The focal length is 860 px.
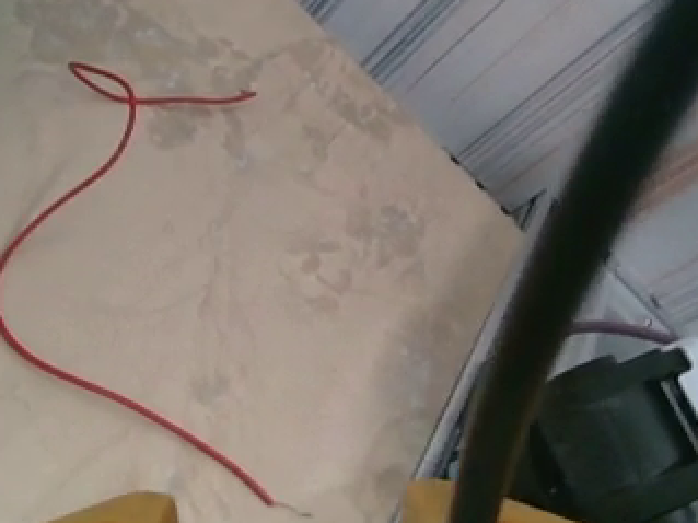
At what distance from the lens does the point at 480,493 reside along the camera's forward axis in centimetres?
6.1

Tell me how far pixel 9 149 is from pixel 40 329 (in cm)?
10.2

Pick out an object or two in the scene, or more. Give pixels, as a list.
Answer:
- single red cable (51, 211)

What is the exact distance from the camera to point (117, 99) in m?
0.490

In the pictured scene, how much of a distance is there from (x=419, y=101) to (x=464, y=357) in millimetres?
265

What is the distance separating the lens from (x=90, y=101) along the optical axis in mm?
477

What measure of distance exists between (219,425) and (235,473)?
25 millimetres

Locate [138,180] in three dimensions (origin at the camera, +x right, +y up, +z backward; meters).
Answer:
(-0.119, 0.046, -0.473)

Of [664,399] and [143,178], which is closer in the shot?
[664,399]

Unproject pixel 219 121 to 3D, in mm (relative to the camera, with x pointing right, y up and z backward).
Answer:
(-83, 90, -538)

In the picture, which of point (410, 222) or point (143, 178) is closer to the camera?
point (143, 178)

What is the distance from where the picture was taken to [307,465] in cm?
45.3

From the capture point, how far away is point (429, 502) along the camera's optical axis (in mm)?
87

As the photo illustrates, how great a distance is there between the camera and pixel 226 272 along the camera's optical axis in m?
0.481

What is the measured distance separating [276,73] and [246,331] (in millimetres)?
214

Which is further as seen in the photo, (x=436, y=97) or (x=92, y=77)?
(x=436, y=97)

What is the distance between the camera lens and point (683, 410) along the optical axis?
407mm

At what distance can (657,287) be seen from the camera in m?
0.759
